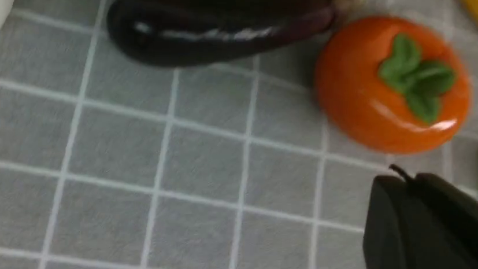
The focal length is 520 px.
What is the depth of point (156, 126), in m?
0.285
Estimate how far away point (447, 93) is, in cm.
28.9
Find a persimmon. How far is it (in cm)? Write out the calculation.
Location: (392, 86)
Edges: (331, 39), (455, 132)
Size in the image = sqrt((455 - 331)**2 + (132 - 39)**2) = 155 px
Physical size ~ 8.3 cm
Distance = focal length * physical size / size in the image = 520 * 8.3 / 155 = 27.8 cm
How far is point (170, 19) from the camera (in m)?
0.256
